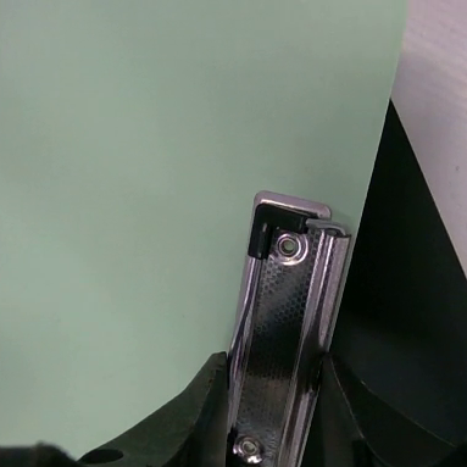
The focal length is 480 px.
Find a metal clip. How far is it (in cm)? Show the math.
Pixel: (296, 250)
Edges: (233, 337), (323, 352)
Span in the image = √((323 - 233)² + (352 - 337)²) = 91 px
Physical span ≈ 2.7 cm
Depth = focal length × physical span / span in the image = 480 × 2.7 / 91 = 14.2 cm
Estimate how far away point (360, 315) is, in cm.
20.0
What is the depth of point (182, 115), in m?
0.15
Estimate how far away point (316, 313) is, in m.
0.14
